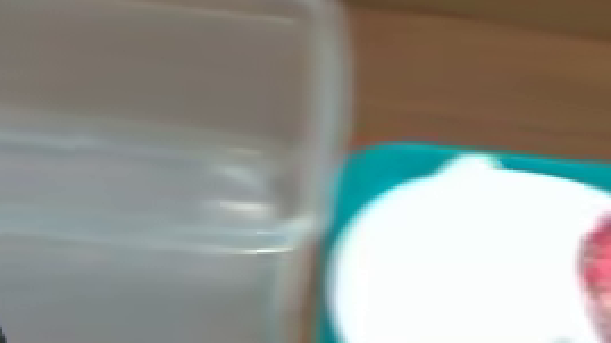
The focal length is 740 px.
<question>Please give distance of the point at 169,53 from the point at 391,287. Measure in centimetres.</question>
<answer>15.8 centimeters</answer>
<question>Is the camera closer to the point at 169,53 than to the point at 389,305? Answer yes or no.</question>
<answer>No</answer>
<question>Looking at this photo, what's the depth of the point at 391,287? Measure in centimetres.</question>
<answer>32.1 centimeters</answer>
<question>Now find how far the point at 232,141 is from the point at 176,121. Measure in centimetres.</question>
<answer>3.2 centimeters</answer>
